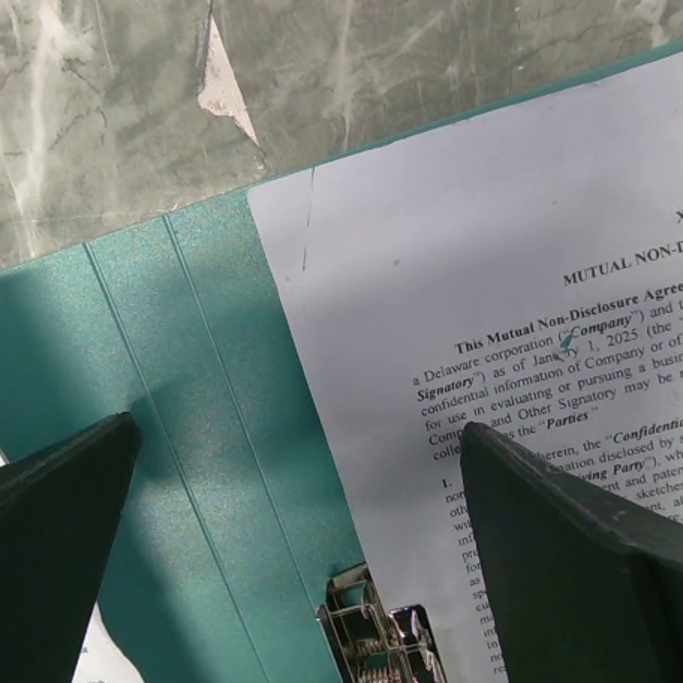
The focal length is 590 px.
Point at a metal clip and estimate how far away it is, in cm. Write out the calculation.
Pixel: (385, 652)
Endpoints: (339, 668), (430, 632)
Size in the image = √((430 − 339)² + (668 − 632)²) = 98 px
Actual size ≈ 2.8 cm
Depth = focal length × actual size / size in the image = 590 × 2.8 / 98 = 16.9 cm
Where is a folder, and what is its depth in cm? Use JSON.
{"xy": [152, 321], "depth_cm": 14.5}
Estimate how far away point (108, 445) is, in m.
0.132
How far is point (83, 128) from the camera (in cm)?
13.5
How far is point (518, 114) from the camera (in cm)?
13.1
